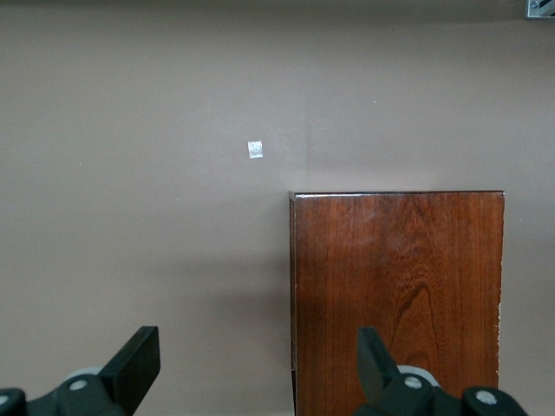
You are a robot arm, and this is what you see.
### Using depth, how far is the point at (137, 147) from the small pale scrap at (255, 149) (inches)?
8.3 inches

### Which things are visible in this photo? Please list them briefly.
Wooden panel or box, small pale square, gripper fingers, metal fitting, plain surface.

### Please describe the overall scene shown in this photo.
A glossy wooden panel or box with visible grain stands out against a plain, smooth surface, with a small pale square to its upper left. Two dark gripper fingers reach in from the bottom of the view, and part of a metal fitting shows in the upper right corner.

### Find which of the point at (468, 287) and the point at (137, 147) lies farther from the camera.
the point at (137, 147)

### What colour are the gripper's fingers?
The gripper's fingers are black.

